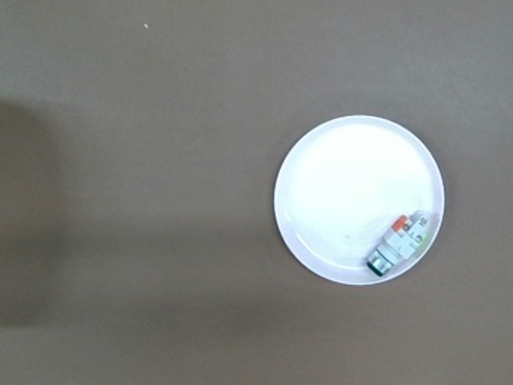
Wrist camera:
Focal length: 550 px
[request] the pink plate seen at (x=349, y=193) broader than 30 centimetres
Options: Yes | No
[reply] No
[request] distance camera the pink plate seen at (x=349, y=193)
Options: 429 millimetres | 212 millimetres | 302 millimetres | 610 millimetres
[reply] 610 millimetres
